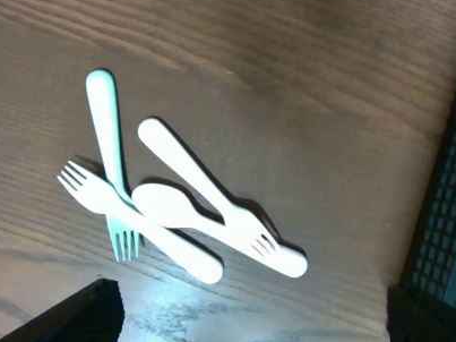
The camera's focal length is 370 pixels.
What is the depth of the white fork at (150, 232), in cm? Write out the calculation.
True size: about 16.0 cm
Opposite edges: (61, 171), (218, 279)
Size in pixels = sqrt((218 - 61)^2 + (279 - 171)^2) = 191 px
Distance = focal length * true size / size in pixels = 370 * 16.0 / 191 = 31.0 cm
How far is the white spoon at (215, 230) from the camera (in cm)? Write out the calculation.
True size: about 16.0 cm
Opposite edges: (135, 190), (303, 274)
Size in pixels = sqrt((303 - 135)^2 + (274 - 190)^2) = 188 px
Distance = focal length * true size / size in pixels = 370 * 16.0 / 188 = 31.5 cm
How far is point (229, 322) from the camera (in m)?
0.322
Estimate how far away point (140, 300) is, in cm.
31.8
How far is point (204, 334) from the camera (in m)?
0.321
